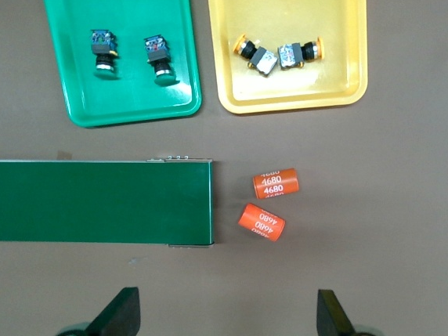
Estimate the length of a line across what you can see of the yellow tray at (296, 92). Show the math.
Real size ≈ 26.6 cm
Edge pixels: (215, 56), (367, 53)
Size in pixels = sqrt((367 - 215)^2 + (56 - 53)^2) = 152 px
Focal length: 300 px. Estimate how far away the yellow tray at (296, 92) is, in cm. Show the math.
Depth = focal length * real size / size in pixels = 300 * 26.6 / 152 = 52.5 cm
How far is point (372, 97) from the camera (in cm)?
55.8
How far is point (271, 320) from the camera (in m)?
0.65
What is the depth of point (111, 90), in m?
0.57
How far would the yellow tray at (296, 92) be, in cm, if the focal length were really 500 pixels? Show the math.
Depth = focal length * real size / size in pixels = 500 * 26.6 / 152 = 87.5 cm
